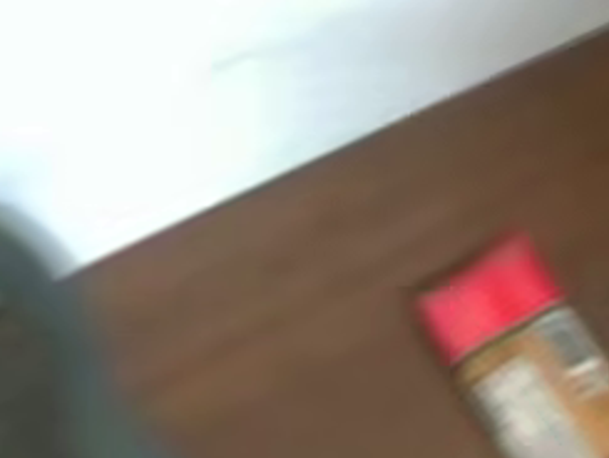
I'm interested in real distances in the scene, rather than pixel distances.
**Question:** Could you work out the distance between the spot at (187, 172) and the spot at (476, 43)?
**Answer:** ~22.7 centimetres.

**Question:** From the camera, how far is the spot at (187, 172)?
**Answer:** ~58.2 centimetres.

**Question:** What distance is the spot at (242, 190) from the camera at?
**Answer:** ~62.5 centimetres.

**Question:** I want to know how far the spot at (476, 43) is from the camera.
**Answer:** ~58.7 centimetres.

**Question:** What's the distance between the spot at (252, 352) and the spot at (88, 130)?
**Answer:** ~17.8 centimetres.

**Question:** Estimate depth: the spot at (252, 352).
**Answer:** ~56.4 centimetres.

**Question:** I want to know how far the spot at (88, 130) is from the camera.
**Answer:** ~51.5 centimetres.

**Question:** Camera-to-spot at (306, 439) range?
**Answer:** ~52.8 centimetres.

